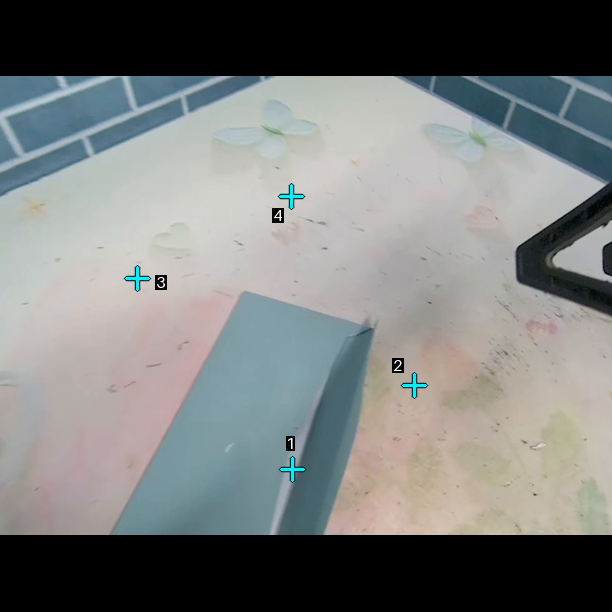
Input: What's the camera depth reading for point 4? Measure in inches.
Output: Approx. 17.3 in.
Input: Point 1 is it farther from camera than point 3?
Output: No.
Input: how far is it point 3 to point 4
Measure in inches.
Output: Approx. 6.6 in.
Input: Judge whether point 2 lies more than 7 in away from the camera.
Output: Yes.
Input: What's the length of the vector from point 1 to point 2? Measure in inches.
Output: Approx. 4.2 in.
